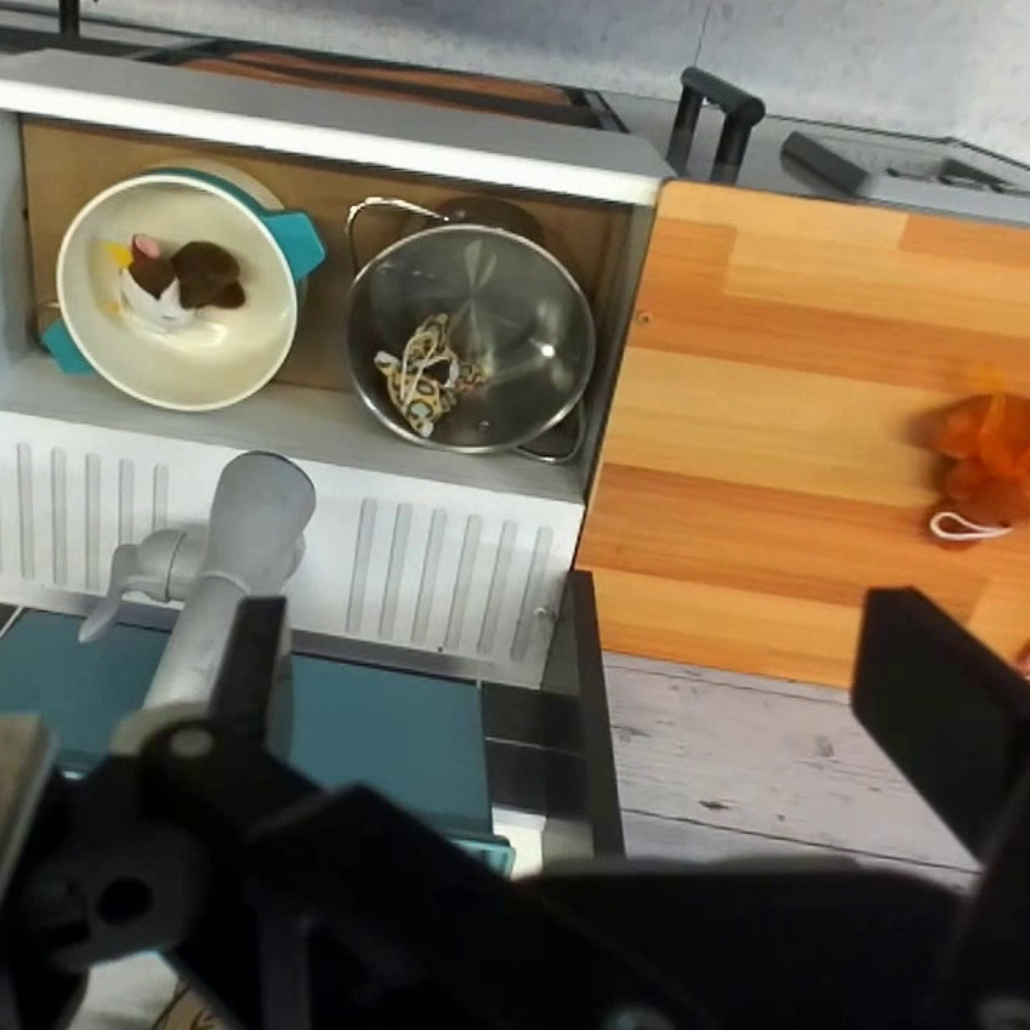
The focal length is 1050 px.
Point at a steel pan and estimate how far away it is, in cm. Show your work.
Location: (522, 301)
Edge pixels: (348, 324), (593, 353)
Apparent size = √((593 − 348)² + (353 − 324)²) = 247 px
Actual size ≈ 12.5 cm
Depth = focal length × actual size / apparent size = 1050 × 12.5 / 247 = 53.1 cm
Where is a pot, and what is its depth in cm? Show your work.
Location: (180, 372)
Edge pixels: (60, 249), (295, 328)
Apparent size = √((295 − 60)² + (328 − 249)²) = 248 px
Actual size ≈ 12.2 cm
Depth = focal length × actual size / apparent size = 1050 × 12.2 / 248 = 51.7 cm
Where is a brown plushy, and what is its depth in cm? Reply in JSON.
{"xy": [208, 273], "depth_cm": 53.4}
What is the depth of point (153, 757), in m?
0.11
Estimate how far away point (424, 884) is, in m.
0.09
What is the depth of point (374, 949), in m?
0.08
